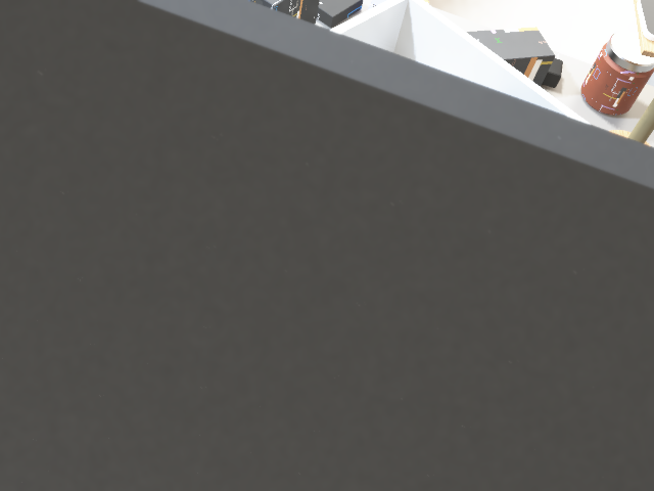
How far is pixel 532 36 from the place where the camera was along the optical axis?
1.12 m

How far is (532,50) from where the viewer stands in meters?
1.10

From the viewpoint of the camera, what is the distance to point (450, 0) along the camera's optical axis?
8.911ft

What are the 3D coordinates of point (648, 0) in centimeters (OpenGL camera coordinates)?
(39.0, 29.7, -93.9)

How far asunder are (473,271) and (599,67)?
0.91 m

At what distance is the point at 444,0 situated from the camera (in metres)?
2.71

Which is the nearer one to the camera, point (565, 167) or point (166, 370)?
point (565, 167)

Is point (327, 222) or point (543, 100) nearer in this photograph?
point (327, 222)

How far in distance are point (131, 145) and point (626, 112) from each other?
996 millimetres

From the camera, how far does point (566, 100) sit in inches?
45.82

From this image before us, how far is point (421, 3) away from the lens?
1049 millimetres

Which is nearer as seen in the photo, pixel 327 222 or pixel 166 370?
pixel 327 222

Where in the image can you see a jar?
(617, 75)

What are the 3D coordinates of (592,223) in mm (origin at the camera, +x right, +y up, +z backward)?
(94, 8, -276)

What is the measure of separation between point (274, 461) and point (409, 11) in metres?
0.72

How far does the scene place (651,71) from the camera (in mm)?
1103

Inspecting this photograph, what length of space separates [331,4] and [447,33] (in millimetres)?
222

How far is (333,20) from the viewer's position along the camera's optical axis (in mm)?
1169
